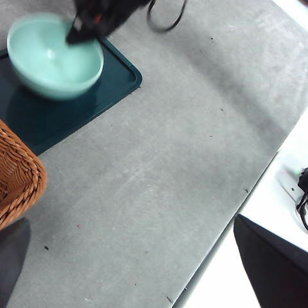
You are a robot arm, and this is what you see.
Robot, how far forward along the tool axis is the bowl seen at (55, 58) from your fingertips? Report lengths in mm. Measured along the approach axis, the fingertips are short of the bowl seen at (55, 58) by 348 millimeters.
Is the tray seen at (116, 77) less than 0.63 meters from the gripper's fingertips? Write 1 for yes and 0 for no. 1
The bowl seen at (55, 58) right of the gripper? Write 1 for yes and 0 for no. 0
